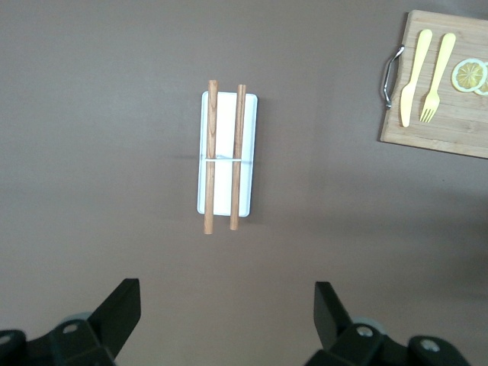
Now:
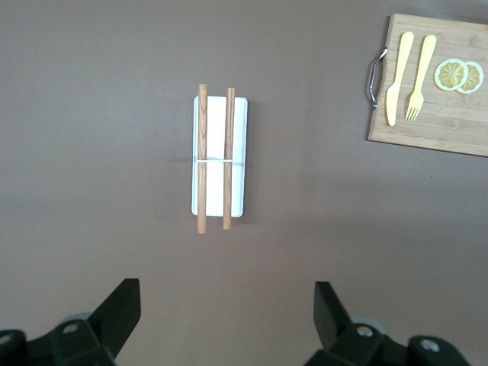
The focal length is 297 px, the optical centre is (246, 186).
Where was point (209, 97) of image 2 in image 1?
[219, 94]
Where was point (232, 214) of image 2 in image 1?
[240, 214]
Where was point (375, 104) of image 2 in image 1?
[389, 104]
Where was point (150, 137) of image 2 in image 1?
[156, 133]
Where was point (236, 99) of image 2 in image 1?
[247, 96]
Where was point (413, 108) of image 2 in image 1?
[428, 109]
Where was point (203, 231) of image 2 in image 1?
[210, 232]
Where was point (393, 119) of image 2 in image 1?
[407, 120]
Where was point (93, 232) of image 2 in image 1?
[96, 229]
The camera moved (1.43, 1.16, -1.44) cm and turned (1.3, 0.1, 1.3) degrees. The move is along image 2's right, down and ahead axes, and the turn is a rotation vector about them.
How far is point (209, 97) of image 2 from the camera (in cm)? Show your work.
Same point in image 1: (219, 94)
Lens distortion: small
With the camera's turn undone = (219, 94) rotated by (-1.3, -0.1, -1.3) degrees = (217, 102)
Shift in x = 217 - 209 = 8 px, too small to triangulate
Estimated depth ≈ 56.9 cm
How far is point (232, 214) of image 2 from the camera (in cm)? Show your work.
Same point in image 1: (240, 214)
Lens distortion: small
With the camera's turn undone = (240, 214) rotated by (-1.3, -0.1, -1.3) degrees = (240, 221)
Shift in x = 240 - 232 = 8 px, too small to triangulate
Estimated depth ≈ 60.2 cm
